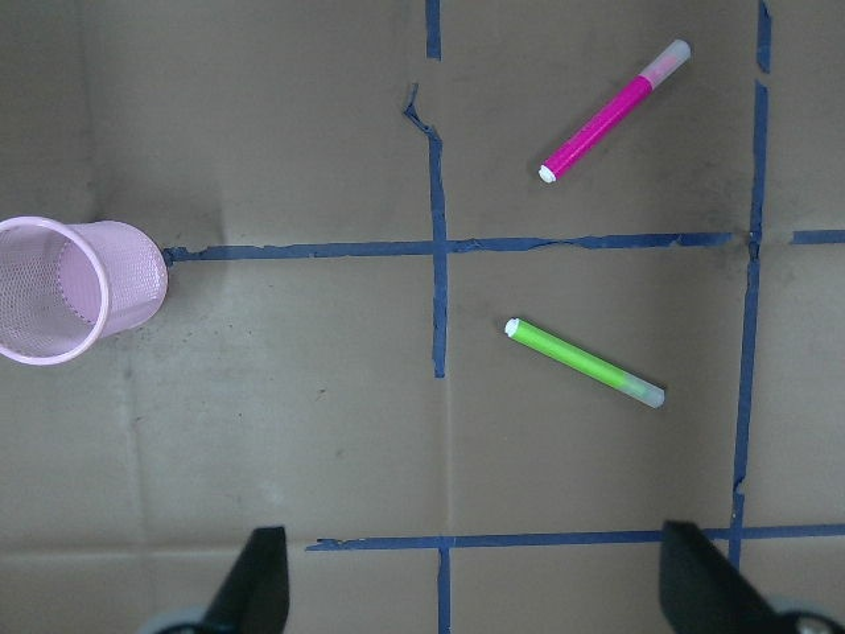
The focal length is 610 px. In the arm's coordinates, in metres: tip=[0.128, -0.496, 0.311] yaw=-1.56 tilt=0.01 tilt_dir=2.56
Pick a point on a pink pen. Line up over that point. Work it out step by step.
Pink pen: pixel (670, 60)
Where the gripper would land: (444, 352)
Gap right in the image ≈ 0.161 m
Gap up in the image ≈ 0.209 m
Image right, in the arm's axes = (cos(yaw), sin(yaw)) = (cos(-1.56), sin(-1.56)) = (0.011, -1.000)
Image up, in the arm's axes = (-sin(yaw), cos(yaw)) = (1.000, 0.011)
Move = gap right * image right + gap up * image up = 0.161 * (0.011, -1.000) + 0.209 * (1.000, 0.011) = (0.211, -0.159) m
Goal = tip + move = (0.128, -0.496) + (0.211, -0.159) = (0.339, -0.655) m
Distance to move = sqrt(0.211^2 + (-0.159)^2) = 0.264 m
Lined up to begin with (within 0.02 m)? 0.264 >= 0.02, so no
